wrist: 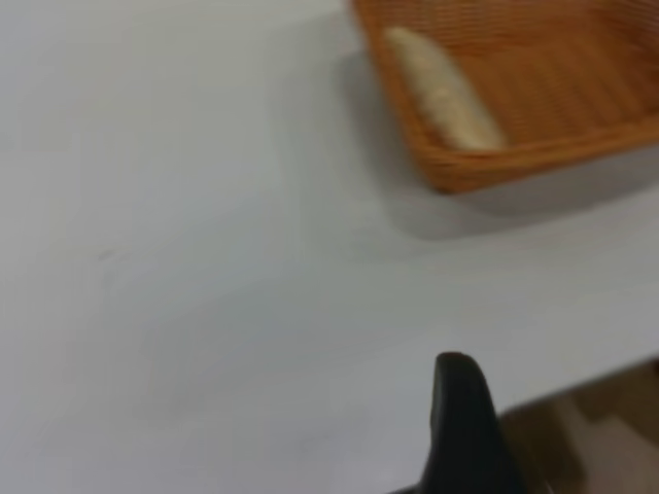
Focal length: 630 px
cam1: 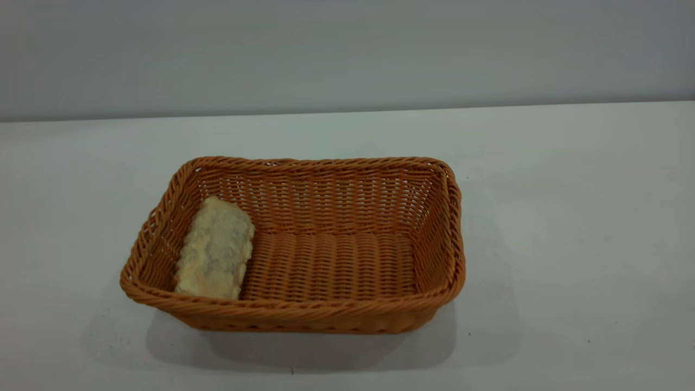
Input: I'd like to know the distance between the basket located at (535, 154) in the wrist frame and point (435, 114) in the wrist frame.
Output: Approx. 3.1 inches.
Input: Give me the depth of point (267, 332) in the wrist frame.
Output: Approx. 17.6 inches.
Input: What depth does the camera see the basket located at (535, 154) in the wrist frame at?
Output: Approx. 16.1 inches.
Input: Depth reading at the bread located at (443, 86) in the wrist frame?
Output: Approx. 18.0 inches.
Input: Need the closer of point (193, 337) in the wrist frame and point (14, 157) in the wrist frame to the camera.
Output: Point (193, 337) in the wrist frame.
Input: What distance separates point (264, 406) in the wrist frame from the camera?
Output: Approx. 16.6 inches.
